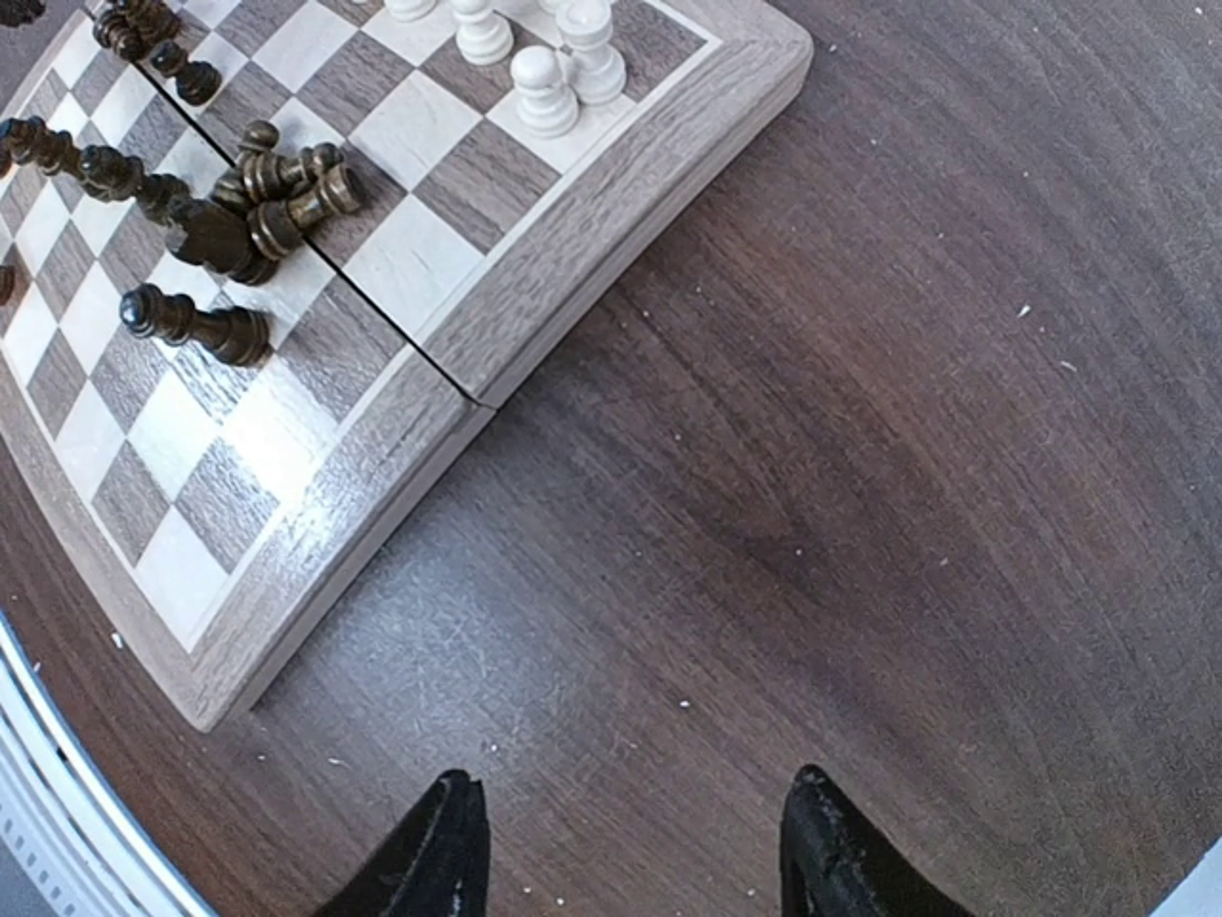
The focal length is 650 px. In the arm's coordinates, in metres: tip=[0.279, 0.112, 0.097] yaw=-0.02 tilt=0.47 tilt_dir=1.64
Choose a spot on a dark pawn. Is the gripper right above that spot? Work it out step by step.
Dark pawn: at (231, 335)
Where the gripper would land: (644, 660)
Offset right in the image ≈ -0.107 m
Offset up in the image ≈ 0.091 m
Image right, in the arm's axes = (cos(yaw), sin(yaw)) = (cos(-0.02), sin(-0.02)) = (1.000, -0.020)
Image up, in the arm's axes = (-sin(yaw), cos(yaw)) = (0.020, 1.000)
Move = offset right × image right + offset up × image up = -0.107 × (1.000, -0.020) + 0.091 × (0.020, 1.000) = (-0.105, 0.093) m
New position = tip + move = (0.279, 0.112) + (-0.105, 0.093) = (0.174, 0.205) m
Length of the move = √((-0.105)² + 0.093²) = 0.140 m
Lined up (within 0.02 m)? 0.140 ≥ 0.02, so no
